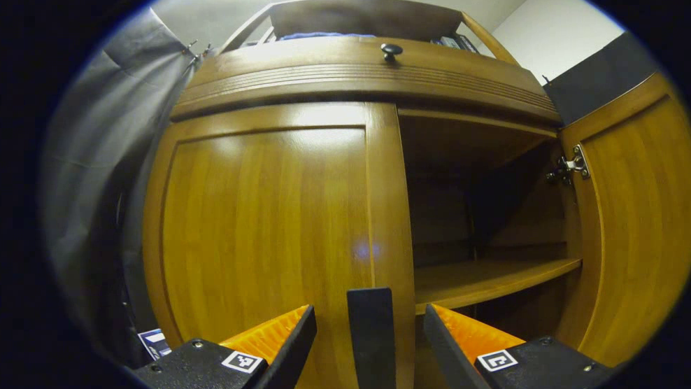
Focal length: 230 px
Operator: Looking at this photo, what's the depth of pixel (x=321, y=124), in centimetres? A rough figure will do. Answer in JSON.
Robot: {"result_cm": 20}
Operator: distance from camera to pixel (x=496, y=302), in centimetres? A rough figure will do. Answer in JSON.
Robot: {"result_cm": 35}
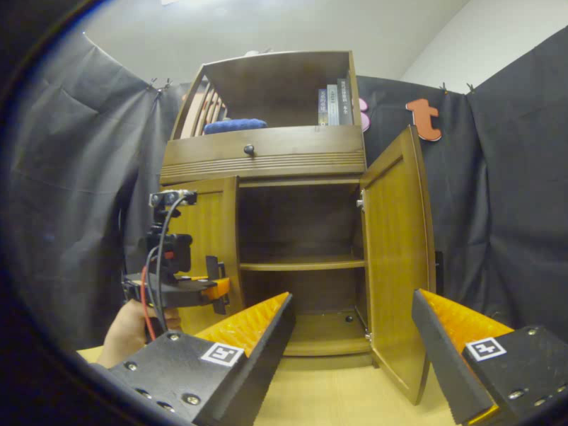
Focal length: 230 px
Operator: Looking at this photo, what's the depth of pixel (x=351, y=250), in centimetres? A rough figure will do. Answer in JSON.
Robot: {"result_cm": 80}
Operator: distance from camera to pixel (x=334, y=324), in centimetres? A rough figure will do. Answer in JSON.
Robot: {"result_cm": 70}
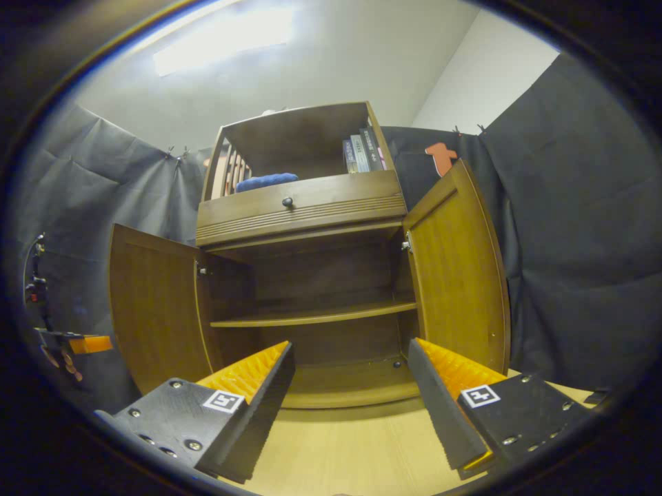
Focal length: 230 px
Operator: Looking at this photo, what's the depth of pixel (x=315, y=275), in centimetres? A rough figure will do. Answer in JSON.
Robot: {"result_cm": 85}
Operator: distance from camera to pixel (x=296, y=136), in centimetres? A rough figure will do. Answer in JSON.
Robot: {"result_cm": 83}
